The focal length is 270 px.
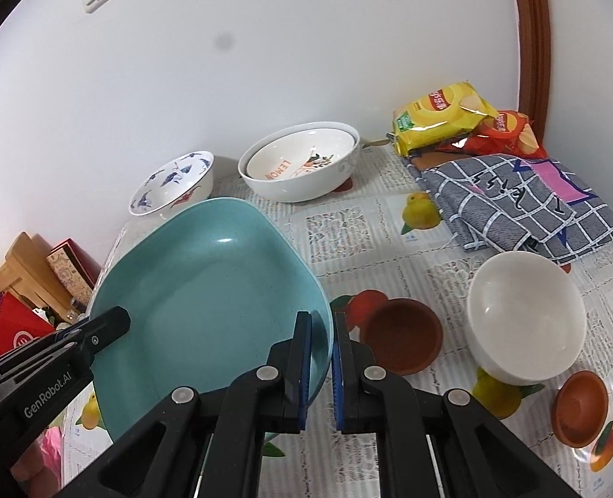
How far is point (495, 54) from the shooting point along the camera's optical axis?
35.2cm

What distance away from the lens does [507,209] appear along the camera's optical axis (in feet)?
0.86

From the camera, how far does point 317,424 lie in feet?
0.66

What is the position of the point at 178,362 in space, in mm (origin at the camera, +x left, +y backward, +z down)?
(76, -138, 67)

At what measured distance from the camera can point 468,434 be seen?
46 millimetres

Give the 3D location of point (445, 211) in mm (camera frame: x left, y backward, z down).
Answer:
(-169, -299, -46)

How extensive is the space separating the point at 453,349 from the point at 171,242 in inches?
9.91

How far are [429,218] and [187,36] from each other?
1.655 feet

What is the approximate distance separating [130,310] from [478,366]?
28.8cm

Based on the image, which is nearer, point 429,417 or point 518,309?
point 429,417

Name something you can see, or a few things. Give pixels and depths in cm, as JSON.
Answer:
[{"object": "red chip bag", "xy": [505, 132], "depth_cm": 32.6}, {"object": "yellow chip bag", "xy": [443, 119], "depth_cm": 35.2}, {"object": "plain white bowl", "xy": [527, 317], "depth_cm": 19.1}, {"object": "small brown dish", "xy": [401, 335], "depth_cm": 22.3}, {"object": "folded checked cloth", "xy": [523, 207], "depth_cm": 26.2}]

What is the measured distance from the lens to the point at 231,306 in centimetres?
15.0

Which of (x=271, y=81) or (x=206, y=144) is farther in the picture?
(x=206, y=144)

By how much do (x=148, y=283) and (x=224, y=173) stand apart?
41.9cm

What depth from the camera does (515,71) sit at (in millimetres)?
368

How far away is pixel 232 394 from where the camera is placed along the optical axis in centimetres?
6.6

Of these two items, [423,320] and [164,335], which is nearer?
[164,335]

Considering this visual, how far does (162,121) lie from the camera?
446 mm
